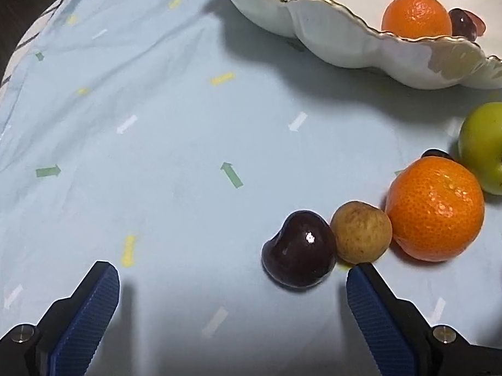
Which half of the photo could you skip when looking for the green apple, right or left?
left
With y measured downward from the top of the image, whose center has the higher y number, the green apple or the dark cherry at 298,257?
the dark cherry
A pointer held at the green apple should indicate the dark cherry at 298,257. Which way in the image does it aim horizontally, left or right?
left
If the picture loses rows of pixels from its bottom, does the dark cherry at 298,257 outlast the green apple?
no
